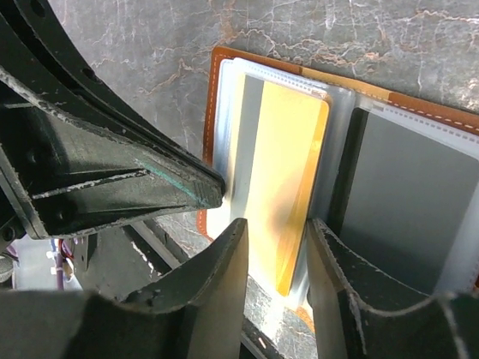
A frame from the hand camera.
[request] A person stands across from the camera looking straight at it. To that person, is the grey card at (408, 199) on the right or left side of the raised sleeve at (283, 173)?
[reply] left
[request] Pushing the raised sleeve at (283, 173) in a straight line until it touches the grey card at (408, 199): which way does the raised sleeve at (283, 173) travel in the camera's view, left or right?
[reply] right
